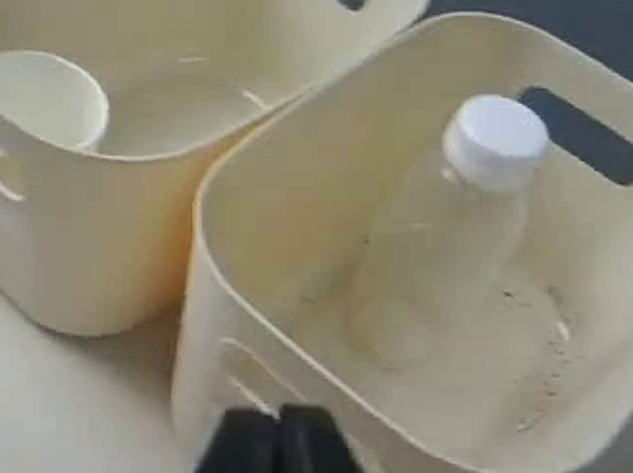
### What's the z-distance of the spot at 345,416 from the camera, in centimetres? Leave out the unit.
32.4

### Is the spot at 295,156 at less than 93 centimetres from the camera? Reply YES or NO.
YES.

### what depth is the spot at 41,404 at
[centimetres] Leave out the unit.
44.5

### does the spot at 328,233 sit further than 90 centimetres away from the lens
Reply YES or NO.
NO.

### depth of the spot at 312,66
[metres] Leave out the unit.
0.585

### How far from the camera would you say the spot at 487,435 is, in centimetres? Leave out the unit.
49.1

